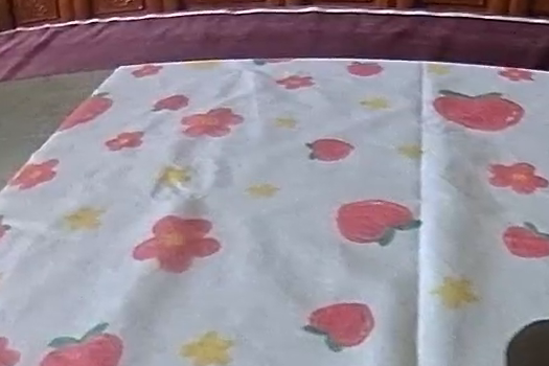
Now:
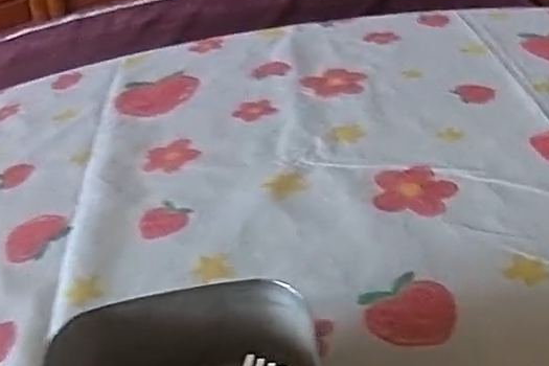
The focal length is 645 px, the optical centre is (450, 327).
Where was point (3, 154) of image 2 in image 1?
[305, 123]
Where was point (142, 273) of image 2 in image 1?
[521, 290]
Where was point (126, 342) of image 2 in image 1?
out of view
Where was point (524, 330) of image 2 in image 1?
out of view
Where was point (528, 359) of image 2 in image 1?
out of view
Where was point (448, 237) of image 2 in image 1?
out of view
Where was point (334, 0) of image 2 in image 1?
out of view
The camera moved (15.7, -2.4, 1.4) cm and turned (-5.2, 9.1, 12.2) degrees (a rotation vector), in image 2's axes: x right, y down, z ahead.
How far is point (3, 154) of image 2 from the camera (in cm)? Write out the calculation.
Same point in image 1: (305, 123)
Lens distortion: too large to triangulate
Depth ≈ 44.4 cm
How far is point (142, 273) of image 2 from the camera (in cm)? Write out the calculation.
Same point in image 1: (521, 290)
Lens distortion: too large to triangulate
Depth ≈ 35.1 cm
